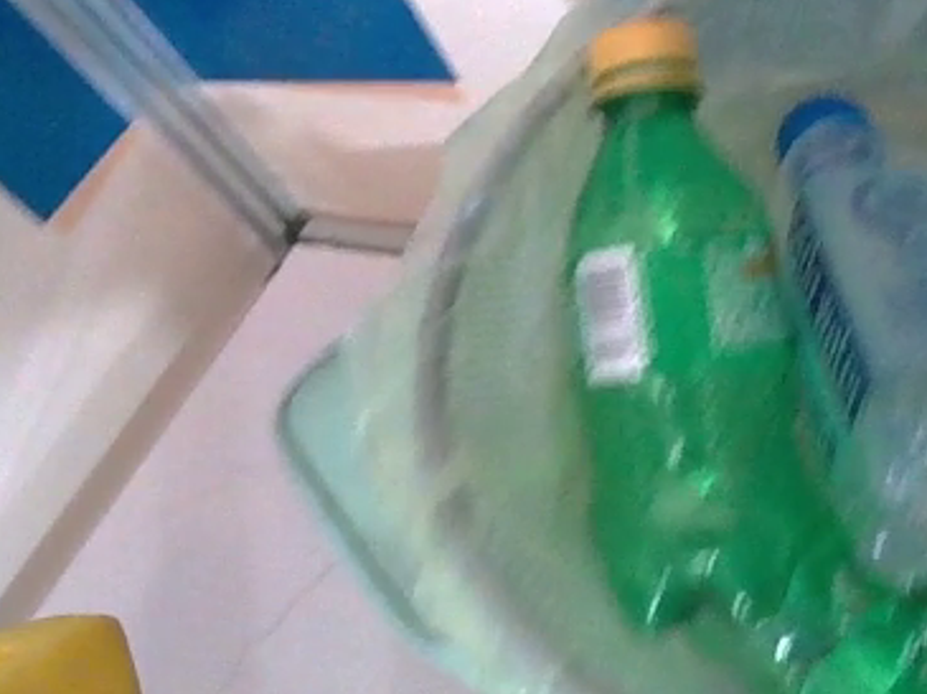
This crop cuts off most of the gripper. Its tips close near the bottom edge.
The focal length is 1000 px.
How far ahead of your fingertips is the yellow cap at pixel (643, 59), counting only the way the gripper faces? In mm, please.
Approx. 204 millimetres.

